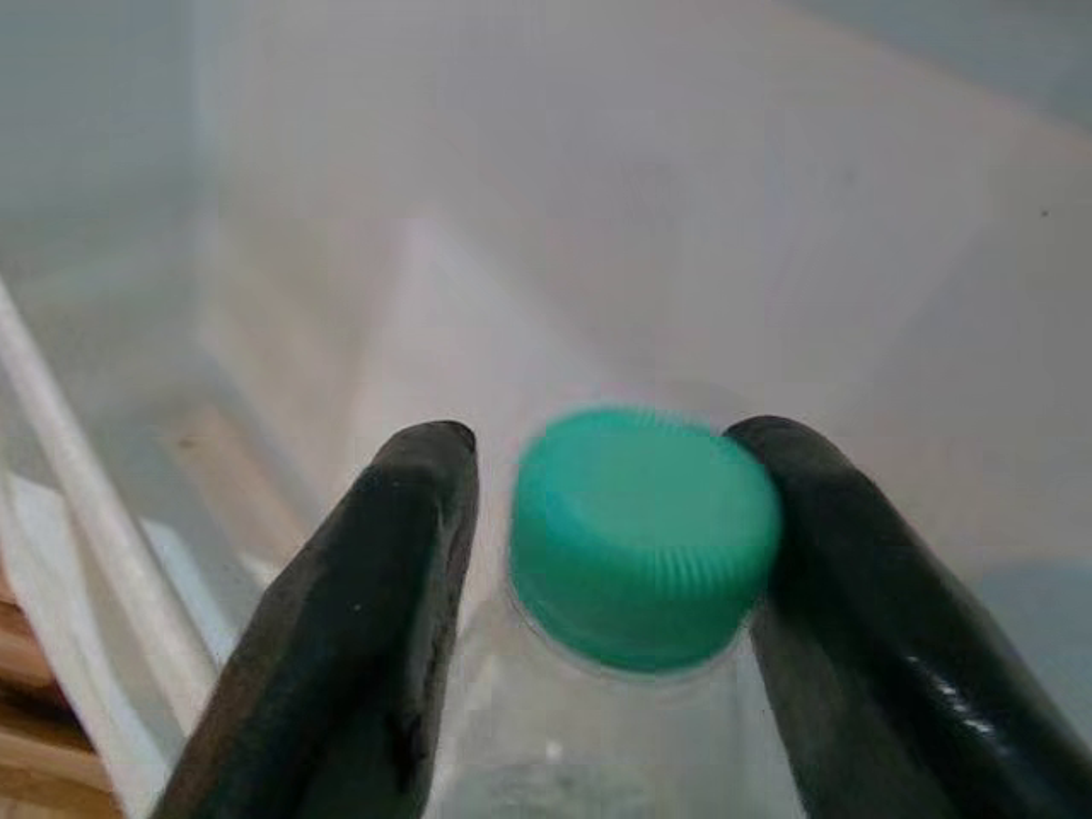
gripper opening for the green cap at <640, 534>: 3.0 centimetres
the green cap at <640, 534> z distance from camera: 7.3 centimetres
